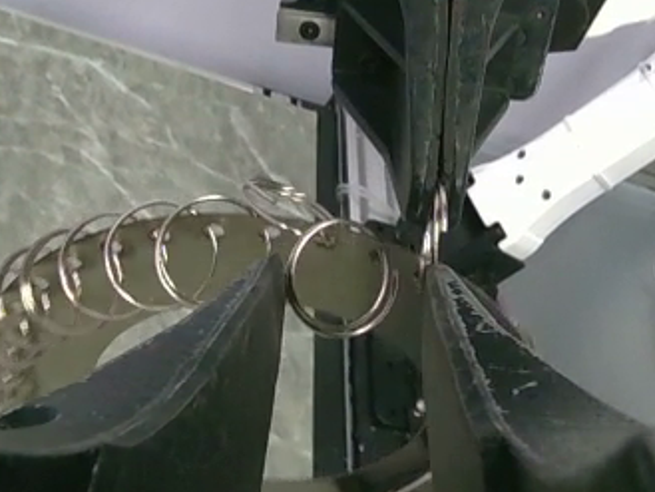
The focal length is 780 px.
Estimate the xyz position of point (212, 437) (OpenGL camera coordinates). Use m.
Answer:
(-0.013, -0.022, -0.095)

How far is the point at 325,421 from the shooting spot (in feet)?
1.907

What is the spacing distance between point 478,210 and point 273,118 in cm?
28.8

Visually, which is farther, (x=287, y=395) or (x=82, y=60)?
(x=82, y=60)

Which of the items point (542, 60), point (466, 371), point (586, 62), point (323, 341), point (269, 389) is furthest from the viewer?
point (586, 62)

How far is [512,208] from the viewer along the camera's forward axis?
528 mm

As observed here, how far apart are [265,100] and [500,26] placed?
58.4cm

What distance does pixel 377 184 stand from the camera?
75.6cm

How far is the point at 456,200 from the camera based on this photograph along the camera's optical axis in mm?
156

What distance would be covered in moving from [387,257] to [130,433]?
0.299 feet

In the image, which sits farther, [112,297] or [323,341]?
[323,341]

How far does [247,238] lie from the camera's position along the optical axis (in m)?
0.158

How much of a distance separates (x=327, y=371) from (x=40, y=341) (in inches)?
17.42

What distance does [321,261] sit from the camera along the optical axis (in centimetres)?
15.5

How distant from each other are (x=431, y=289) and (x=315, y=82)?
71.9 centimetres

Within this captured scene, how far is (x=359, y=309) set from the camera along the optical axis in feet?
0.520

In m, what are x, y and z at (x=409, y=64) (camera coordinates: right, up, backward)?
(0.017, 0.038, -0.160)

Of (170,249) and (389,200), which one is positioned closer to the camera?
(170,249)

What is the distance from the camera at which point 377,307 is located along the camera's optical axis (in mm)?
159

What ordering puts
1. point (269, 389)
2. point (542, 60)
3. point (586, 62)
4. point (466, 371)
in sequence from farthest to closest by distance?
point (586, 62) > point (542, 60) > point (269, 389) > point (466, 371)

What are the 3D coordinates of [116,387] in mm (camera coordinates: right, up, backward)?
(-23, -15, -88)

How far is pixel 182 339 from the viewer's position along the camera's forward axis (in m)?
0.104

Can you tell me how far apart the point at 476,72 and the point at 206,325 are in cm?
8.3
